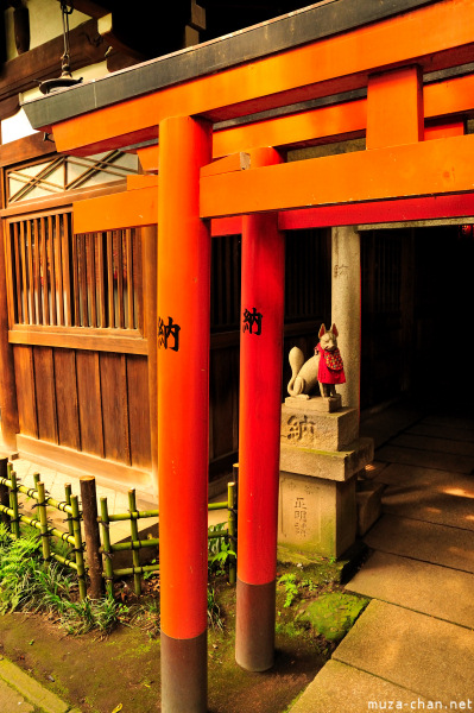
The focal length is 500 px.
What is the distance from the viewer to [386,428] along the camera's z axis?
892 centimetres

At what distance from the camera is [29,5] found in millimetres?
6340

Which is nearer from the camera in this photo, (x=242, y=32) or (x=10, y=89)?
(x=242, y=32)

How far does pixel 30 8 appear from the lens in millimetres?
6340

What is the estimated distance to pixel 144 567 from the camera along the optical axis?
4.18 metres

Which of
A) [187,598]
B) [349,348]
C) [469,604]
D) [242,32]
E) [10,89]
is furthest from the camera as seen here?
[10,89]

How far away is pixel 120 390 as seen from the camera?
601 cm

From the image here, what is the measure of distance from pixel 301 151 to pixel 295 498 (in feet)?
12.1

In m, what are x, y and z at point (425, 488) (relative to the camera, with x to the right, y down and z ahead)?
(2.39, 1.68, 6.35)

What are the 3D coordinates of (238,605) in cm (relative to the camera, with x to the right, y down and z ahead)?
(1, 173, 349)

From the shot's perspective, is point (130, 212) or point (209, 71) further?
point (130, 212)

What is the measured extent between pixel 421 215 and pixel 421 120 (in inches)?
51.2

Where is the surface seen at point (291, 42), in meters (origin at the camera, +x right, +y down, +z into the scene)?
(0.23, -1.32, 2.10)

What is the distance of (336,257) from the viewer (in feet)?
18.1

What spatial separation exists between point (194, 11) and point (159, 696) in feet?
15.7

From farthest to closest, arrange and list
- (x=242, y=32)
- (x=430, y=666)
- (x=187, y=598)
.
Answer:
1. (x=430, y=666)
2. (x=187, y=598)
3. (x=242, y=32)

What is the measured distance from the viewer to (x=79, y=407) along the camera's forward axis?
21.8ft

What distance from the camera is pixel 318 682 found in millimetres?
3270

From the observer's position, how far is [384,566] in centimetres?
471

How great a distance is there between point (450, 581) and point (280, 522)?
1.59 m

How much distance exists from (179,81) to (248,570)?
9.84 ft

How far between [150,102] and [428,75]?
1.40 meters

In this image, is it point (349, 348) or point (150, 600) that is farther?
point (349, 348)
